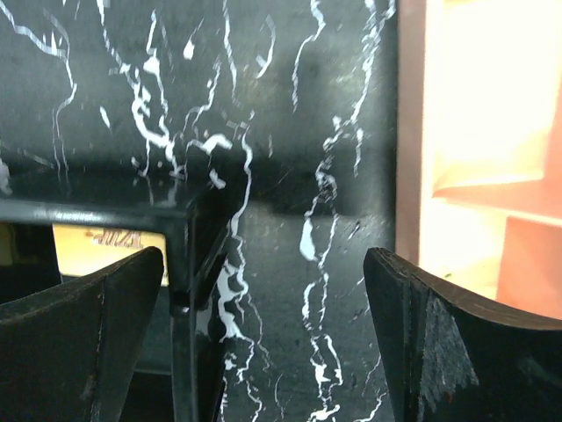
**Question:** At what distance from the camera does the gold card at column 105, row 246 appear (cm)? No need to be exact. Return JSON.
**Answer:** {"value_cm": 19}

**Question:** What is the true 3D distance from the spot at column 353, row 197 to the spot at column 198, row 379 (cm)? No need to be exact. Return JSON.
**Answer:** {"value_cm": 12}

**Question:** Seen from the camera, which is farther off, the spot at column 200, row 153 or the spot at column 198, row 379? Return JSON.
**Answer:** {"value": "spot at column 200, row 153"}

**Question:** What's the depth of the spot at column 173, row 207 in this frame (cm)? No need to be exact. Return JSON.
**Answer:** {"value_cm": 13}

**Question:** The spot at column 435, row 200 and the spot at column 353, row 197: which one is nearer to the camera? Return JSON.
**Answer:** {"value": "spot at column 435, row 200"}

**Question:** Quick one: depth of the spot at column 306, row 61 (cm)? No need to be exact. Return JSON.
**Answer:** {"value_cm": 17}

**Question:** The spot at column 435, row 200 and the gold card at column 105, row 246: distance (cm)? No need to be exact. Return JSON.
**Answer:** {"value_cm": 17}

